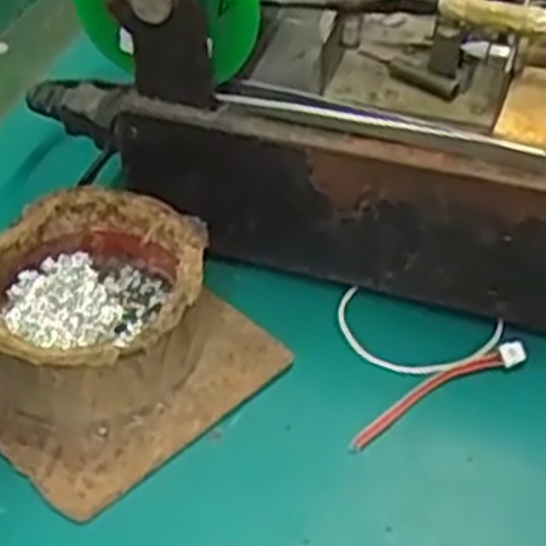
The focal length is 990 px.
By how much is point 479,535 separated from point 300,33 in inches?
7.79

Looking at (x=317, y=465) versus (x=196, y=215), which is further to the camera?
(x=196, y=215)

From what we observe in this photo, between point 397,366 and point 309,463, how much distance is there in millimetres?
55

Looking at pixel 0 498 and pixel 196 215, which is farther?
pixel 196 215

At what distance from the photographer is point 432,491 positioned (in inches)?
13.02

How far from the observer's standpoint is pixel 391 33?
0.384 metres

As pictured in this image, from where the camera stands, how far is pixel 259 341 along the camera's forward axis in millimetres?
369

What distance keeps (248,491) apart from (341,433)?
0.042 metres

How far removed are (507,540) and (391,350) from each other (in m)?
0.082

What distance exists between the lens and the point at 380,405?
357mm

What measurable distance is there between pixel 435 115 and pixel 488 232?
0.046 meters

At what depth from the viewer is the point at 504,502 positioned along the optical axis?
1.103ft

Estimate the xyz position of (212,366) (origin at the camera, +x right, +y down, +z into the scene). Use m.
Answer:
(-0.022, 0.034, 0.361)

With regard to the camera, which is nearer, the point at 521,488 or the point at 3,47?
the point at 521,488

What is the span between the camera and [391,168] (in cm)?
34.8

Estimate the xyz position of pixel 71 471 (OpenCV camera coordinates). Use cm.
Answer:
(-6.8, 6.7, 32.9)

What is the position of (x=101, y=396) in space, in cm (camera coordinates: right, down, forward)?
(-5.8, 4.2, 33.4)

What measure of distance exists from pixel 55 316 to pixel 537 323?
0.585 feet

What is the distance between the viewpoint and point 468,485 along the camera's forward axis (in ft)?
1.098

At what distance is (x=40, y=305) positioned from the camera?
369mm

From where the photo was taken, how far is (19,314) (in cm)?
36.5

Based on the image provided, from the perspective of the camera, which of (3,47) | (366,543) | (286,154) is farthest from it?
(3,47)

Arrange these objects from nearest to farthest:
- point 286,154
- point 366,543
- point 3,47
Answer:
point 366,543 < point 286,154 < point 3,47
